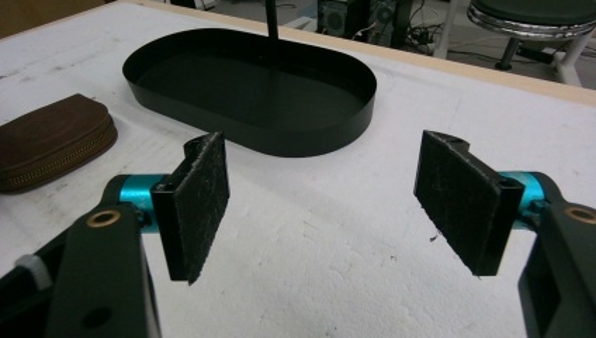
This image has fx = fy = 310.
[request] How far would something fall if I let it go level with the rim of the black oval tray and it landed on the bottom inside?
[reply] approximately 3 cm
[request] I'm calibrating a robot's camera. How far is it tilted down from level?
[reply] approximately 45°
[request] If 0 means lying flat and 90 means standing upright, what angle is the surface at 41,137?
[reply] approximately 2°
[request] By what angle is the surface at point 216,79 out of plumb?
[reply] approximately 89°
